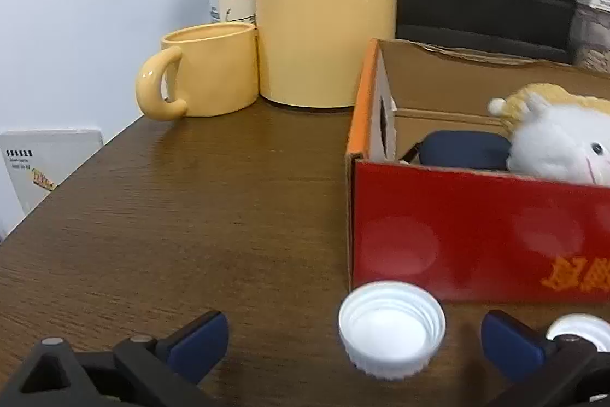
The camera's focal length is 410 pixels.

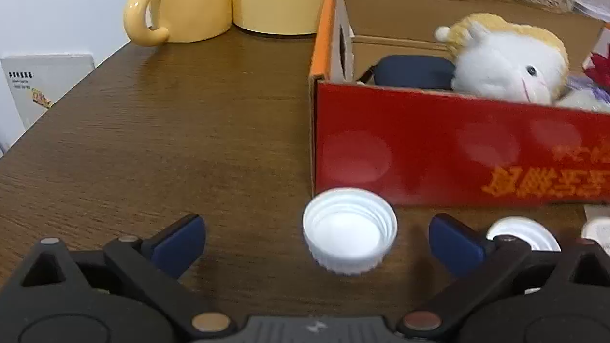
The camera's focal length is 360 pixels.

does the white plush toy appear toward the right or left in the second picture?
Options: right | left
right
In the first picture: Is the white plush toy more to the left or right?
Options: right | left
right
